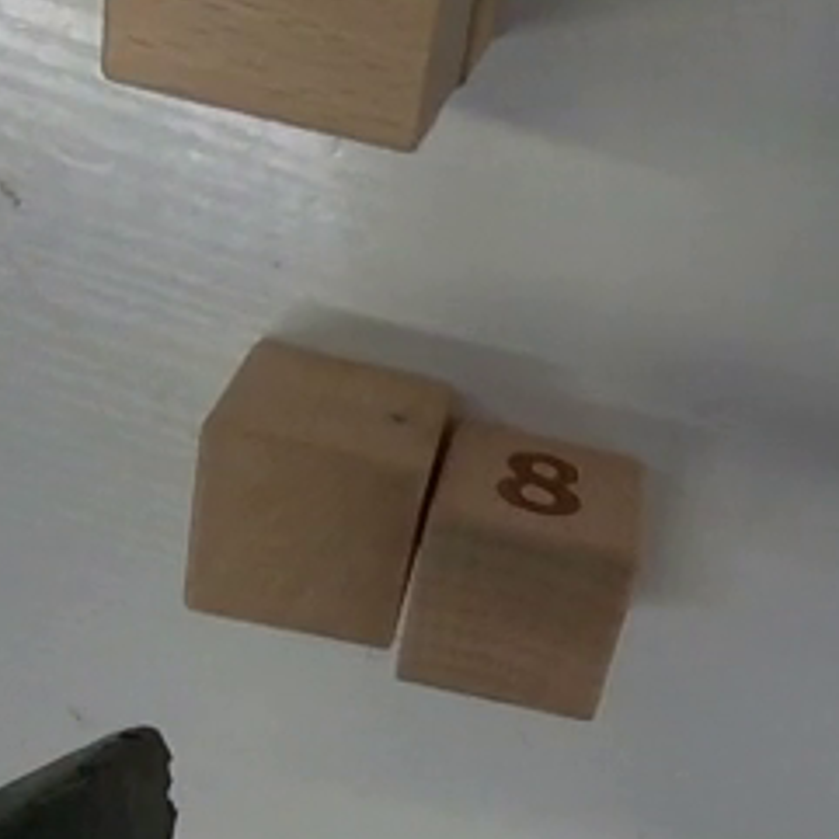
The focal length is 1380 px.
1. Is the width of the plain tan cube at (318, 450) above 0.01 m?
Yep
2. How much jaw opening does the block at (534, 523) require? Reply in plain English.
The physical width of the block at (534, 523) comes out to 0.029 m.
